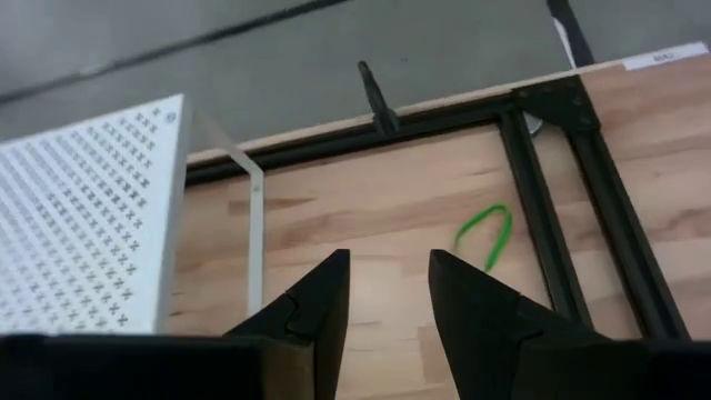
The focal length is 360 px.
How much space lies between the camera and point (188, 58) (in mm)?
1767

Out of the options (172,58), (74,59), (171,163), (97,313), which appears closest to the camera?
(97,313)

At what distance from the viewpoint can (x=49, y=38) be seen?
7.308ft

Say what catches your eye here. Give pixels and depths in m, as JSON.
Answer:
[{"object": "black frame rail", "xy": [538, 211], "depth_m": 0.316}]

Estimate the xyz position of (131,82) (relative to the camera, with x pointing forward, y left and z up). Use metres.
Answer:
(1.856, 1.158, 0.613)

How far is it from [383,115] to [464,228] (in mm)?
137

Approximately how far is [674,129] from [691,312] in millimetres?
162

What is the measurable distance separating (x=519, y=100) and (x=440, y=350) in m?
0.242

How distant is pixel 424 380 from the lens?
29.6 cm

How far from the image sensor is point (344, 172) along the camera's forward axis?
0.388 m

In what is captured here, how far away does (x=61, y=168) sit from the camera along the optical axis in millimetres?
294

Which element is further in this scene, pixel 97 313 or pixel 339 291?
pixel 97 313

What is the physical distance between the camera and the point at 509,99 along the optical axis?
355mm

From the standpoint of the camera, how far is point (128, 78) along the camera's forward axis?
1877mm

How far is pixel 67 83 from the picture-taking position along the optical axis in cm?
200.2

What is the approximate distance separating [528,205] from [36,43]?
9.947ft

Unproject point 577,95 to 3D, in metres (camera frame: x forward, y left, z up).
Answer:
(0.334, -0.205, 0.099)

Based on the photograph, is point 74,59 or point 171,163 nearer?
point 171,163
